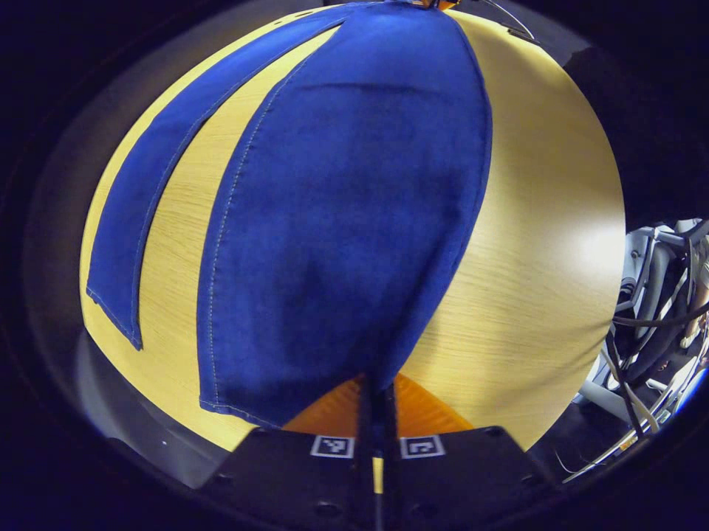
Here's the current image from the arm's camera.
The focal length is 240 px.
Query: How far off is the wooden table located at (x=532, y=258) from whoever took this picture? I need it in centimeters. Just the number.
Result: 11.8
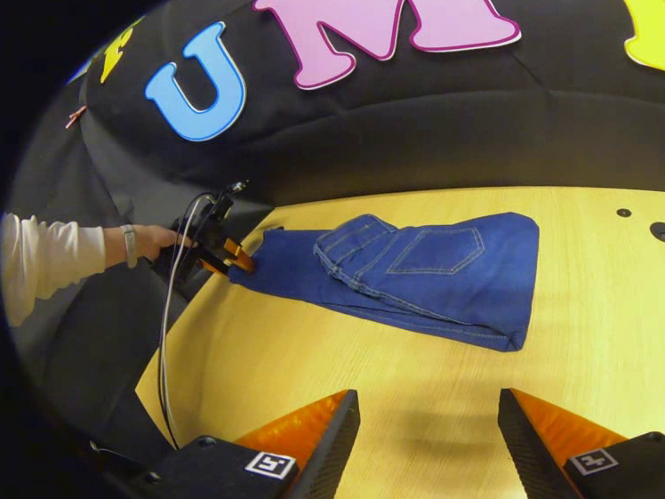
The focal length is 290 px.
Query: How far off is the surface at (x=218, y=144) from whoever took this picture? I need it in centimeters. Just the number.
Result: 66.7
